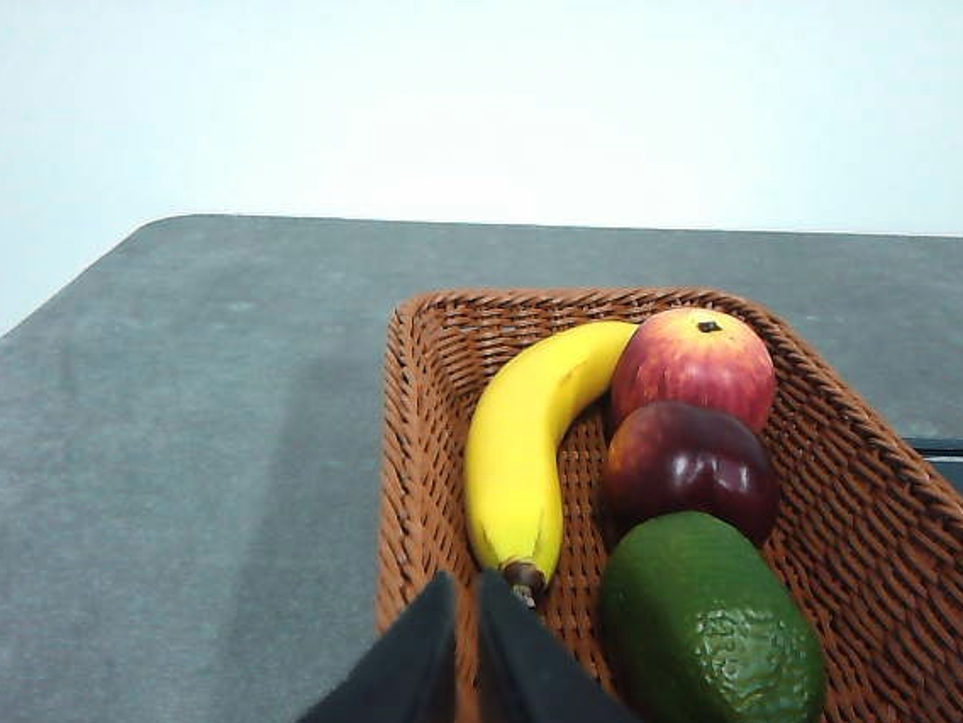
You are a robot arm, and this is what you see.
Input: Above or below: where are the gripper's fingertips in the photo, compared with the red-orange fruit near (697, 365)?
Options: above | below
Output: below
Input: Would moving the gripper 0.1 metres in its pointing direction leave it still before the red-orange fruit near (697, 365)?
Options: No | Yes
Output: Yes
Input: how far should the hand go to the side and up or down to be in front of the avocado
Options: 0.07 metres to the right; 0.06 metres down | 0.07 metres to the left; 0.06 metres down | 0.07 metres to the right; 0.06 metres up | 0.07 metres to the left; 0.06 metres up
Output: 0.07 metres to the right; 0.06 metres down
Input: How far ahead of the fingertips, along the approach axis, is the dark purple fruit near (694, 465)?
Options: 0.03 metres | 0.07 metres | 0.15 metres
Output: 0.15 metres
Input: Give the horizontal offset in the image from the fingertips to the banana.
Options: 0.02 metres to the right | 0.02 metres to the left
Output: 0.02 metres to the right
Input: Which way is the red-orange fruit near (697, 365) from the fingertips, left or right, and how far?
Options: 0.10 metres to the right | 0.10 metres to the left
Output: 0.10 metres to the right
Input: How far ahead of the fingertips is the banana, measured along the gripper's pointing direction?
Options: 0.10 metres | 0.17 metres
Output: 0.17 metres
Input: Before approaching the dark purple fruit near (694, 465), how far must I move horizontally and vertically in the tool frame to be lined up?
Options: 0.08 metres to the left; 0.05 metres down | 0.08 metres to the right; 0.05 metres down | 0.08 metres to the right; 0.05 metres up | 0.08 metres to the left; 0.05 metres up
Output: 0.08 metres to the right; 0.05 metres down
